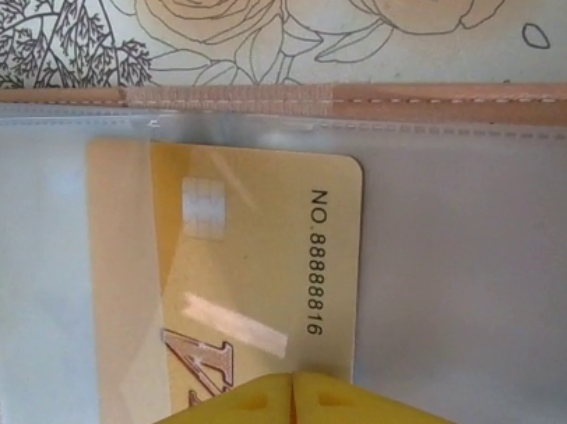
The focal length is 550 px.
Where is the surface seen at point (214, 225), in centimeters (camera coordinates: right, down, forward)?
(-1.3, 0.2, 10.5)

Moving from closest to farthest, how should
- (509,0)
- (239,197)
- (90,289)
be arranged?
1. (509,0)
2. (239,197)
3. (90,289)

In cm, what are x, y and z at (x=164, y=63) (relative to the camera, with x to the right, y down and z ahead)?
(-2.4, -2.9, 10.7)

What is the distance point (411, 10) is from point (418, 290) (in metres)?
0.046

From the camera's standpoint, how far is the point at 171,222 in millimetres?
109

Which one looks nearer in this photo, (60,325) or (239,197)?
(239,197)

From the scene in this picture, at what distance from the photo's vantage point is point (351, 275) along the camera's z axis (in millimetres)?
96

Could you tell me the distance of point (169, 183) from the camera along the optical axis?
0.107 m

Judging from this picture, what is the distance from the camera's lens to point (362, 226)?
0.306 ft

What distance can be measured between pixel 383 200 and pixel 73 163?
68mm

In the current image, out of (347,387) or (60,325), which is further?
(60,325)

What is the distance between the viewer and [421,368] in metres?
0.095

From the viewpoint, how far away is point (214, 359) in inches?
4.40

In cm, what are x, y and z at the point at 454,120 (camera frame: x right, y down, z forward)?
(2.7, -1.4, 8.5)

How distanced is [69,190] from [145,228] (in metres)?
0.022

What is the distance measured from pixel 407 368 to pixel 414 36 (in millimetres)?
56

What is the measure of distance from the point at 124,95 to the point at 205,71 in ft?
0.063

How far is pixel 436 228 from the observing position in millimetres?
88

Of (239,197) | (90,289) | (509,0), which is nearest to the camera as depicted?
(509,0)

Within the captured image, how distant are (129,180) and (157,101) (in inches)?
0.69

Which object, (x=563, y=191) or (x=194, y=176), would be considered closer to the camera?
(x=563, y=191)

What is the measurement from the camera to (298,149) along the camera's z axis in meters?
0.095

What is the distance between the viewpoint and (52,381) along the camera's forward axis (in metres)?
0.136
